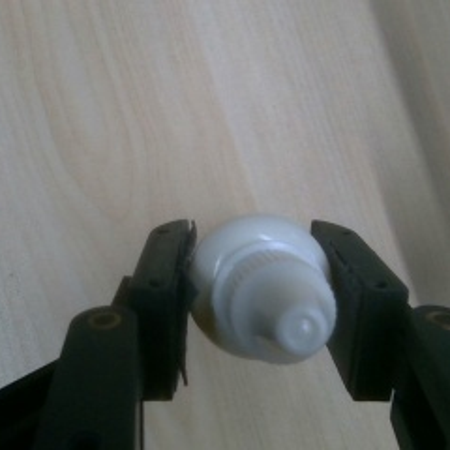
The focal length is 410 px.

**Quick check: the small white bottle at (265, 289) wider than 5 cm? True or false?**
False

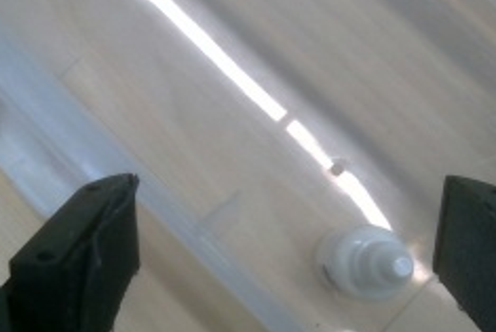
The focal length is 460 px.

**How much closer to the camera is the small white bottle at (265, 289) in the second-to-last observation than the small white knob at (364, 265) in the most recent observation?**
16.4 cm

